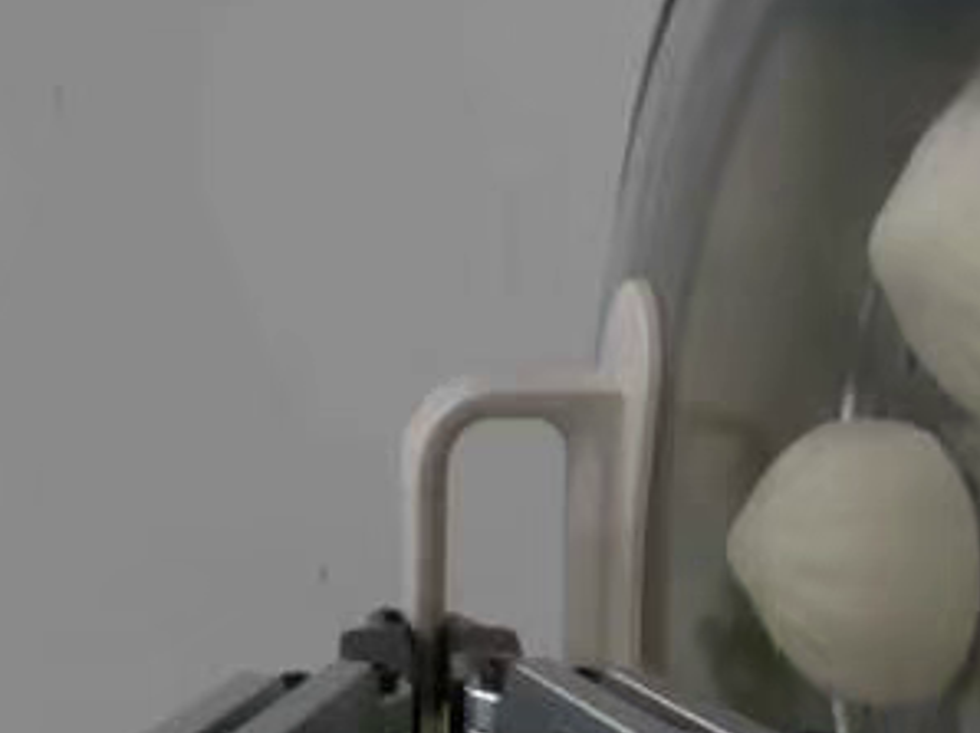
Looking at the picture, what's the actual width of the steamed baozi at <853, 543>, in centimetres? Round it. Measured across, the steamed baozi at <853, 543> comes to 6 centimetres.
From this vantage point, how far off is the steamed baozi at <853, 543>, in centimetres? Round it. Judging by eye, the steamed baozi at <853, 543> is 27 centimetres from the camera.
